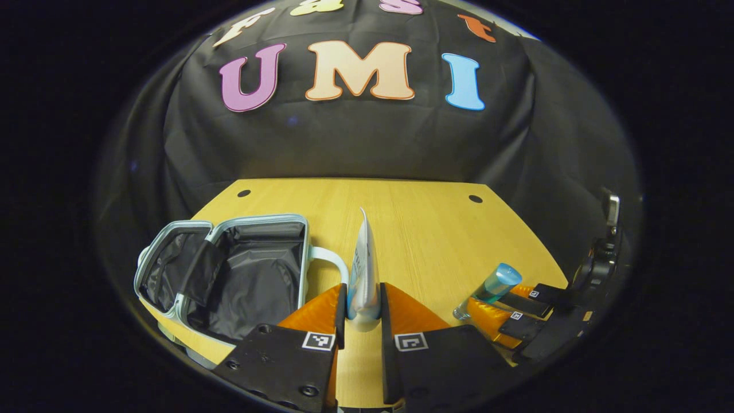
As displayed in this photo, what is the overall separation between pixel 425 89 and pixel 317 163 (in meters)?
0.473

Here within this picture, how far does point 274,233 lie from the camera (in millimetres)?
345

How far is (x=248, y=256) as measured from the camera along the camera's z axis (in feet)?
1.031

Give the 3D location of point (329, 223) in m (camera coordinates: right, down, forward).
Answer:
(-0.091, 0.038, 0.434)

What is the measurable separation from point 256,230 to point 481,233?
0.549 meters

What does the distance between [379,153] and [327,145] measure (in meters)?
0.179

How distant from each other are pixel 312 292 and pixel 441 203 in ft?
1.435

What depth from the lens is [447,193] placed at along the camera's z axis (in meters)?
0.581

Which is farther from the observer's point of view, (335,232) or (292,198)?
(292,198)

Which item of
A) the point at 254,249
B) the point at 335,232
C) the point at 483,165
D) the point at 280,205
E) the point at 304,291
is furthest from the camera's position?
the point at 483,165

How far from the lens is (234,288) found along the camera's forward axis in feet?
0.812

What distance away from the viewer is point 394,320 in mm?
83

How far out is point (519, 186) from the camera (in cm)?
56.3

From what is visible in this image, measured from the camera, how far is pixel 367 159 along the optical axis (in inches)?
24.16

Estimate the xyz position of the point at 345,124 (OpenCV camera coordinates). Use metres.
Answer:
(-0.069, -0.309, 0.528)

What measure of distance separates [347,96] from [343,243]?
48.5 cm

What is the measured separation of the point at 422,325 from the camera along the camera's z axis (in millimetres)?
76

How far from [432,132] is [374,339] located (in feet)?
2.146

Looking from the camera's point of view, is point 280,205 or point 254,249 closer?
point 254,249

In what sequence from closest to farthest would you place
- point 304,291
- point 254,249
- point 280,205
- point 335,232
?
point 304,291
point 254,249
point 335,232
point 280,205

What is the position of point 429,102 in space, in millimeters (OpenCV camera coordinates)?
(201, -395, 476)

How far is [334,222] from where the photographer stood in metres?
0.437
